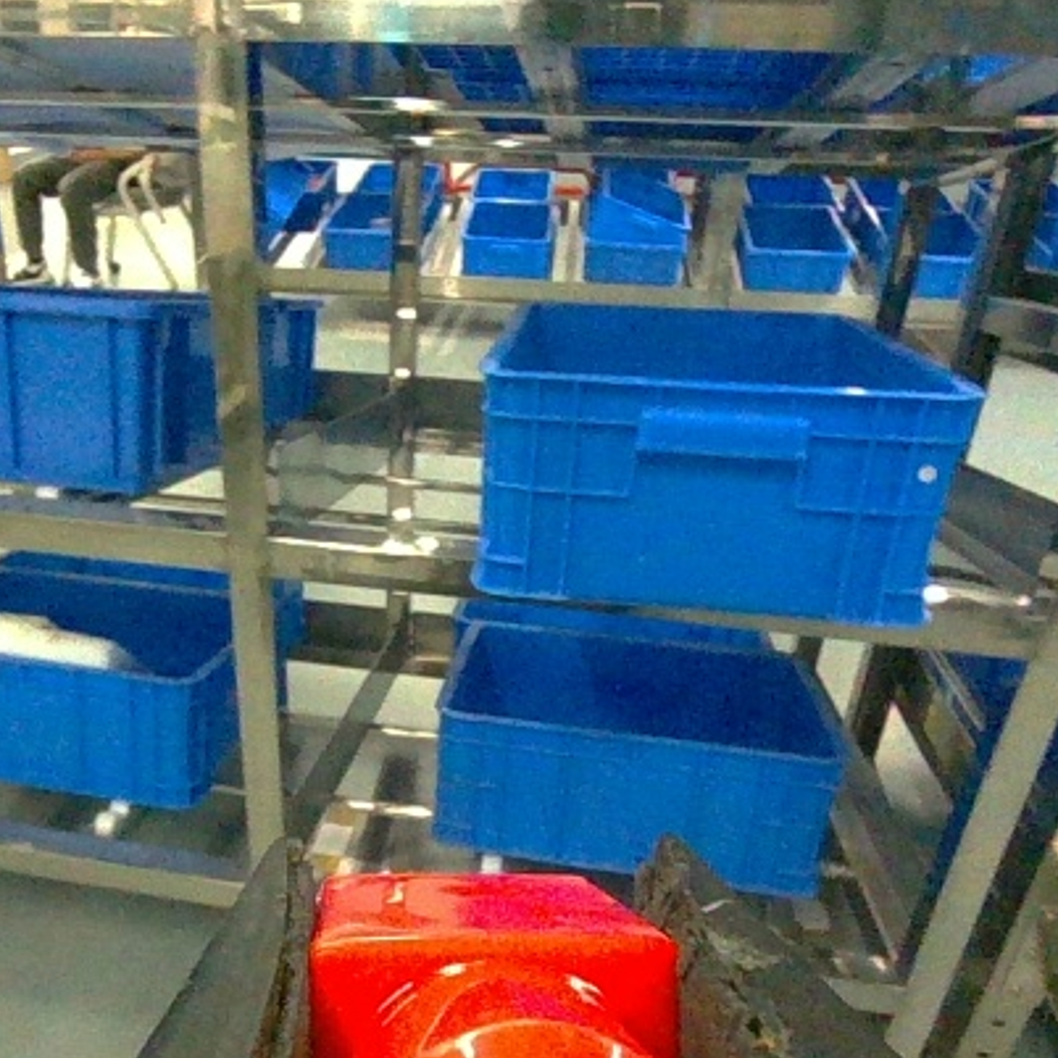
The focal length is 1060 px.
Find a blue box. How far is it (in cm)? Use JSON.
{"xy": [682, 456], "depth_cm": 70.6}
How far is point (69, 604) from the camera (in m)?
1.510
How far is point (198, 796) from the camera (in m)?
1.241
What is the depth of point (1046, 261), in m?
1.407
